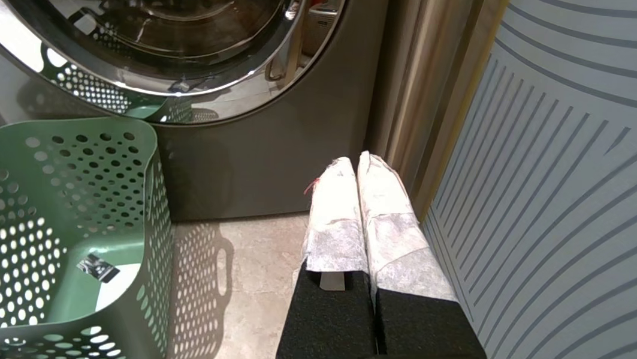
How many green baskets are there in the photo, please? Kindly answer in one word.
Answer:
One
Of pixel x=154, y=14 and the spot at x=97, y=268, which is a longer way from the camera?
Answer:
the spot at x=97, y=268
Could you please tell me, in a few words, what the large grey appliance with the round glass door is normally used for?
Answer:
Washing or drying clothes
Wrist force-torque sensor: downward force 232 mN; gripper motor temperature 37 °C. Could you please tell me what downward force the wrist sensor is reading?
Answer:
The wrist sensor is reading a downward force of 232 mN.
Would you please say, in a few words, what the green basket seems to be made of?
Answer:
Green plastic
